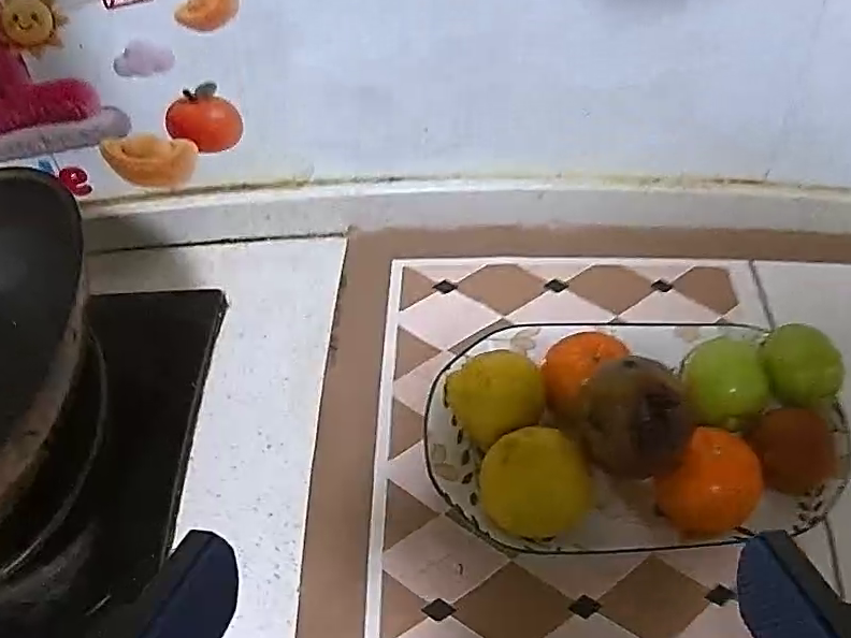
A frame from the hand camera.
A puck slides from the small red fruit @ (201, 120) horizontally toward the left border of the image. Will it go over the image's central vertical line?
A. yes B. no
B
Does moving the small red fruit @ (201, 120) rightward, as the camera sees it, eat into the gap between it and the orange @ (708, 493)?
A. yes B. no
A
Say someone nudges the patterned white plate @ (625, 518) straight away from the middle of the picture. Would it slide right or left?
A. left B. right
B
